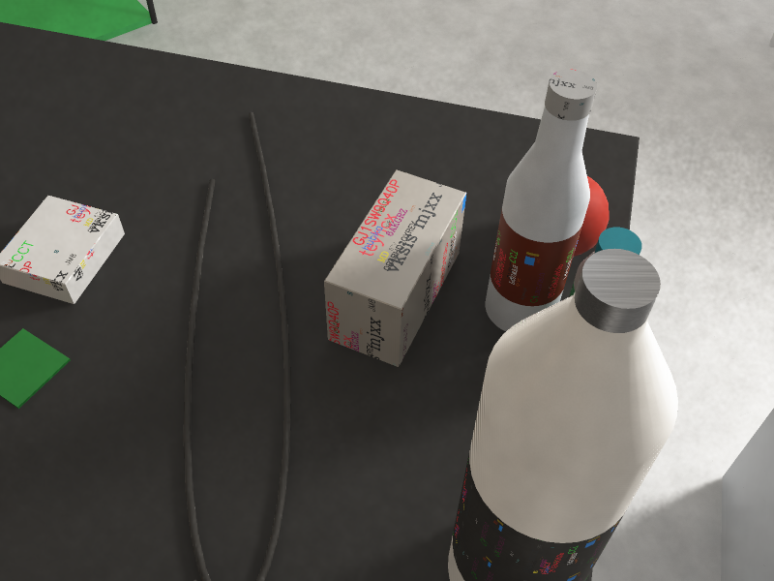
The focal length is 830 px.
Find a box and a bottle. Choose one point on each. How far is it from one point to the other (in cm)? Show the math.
Box: pixel (394, 267), depth ≈ 62.9 cm
Bottle: pixel (565, 430), depth ≈ 35.2 cm
Difference across the image ≈ 10.3 cm
Depth difference = 62.9 − 35.2 = 27.7 cm
Straight-line distance = √(difference across the image² + depth difference²) = √(10.3² + 27.7²) = 29.6 cm
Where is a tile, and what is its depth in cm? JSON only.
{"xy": [27, 367], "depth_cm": 65.7}
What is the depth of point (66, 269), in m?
0.687
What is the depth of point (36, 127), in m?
0.836
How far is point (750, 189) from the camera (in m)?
1.707
